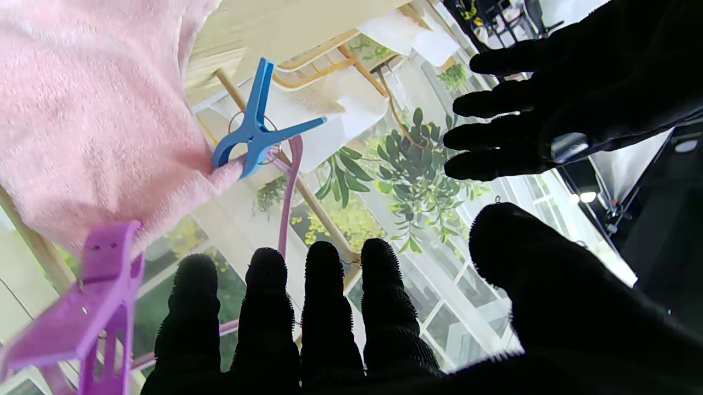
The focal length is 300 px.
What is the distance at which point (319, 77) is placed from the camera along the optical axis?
0.666m

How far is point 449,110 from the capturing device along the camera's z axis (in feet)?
2.586

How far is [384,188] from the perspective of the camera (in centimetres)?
71.3

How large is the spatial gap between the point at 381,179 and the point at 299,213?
0.739 ft

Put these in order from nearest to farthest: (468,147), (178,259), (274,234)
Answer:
(468,147), (178,259), (274,234)

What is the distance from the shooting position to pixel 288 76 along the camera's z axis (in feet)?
2.088

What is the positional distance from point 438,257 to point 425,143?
0.287 meters

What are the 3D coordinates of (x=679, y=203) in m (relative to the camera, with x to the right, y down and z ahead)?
(3.670, 0.048, 3.172)

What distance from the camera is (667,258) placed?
286.4 centimetres

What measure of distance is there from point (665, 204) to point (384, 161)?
429.1 cm

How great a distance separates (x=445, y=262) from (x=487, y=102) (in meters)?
0.587

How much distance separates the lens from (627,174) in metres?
1.418

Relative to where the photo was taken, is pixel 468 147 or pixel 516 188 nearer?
pixel 468 147

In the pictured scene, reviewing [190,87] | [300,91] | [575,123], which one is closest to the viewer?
[575,123]

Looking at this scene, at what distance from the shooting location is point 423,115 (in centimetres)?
76.5

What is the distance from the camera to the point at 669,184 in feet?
11.007

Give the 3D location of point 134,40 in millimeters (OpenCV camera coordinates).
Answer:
(-195, -151, 282)

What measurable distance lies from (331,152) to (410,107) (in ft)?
0.815

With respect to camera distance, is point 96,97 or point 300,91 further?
point 300,91

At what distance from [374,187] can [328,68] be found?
28.9 centimetres

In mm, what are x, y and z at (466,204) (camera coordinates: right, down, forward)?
(339, 15, 805)

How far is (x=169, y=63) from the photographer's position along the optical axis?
13.03 inches

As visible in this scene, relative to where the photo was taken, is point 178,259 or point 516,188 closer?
point 178,259
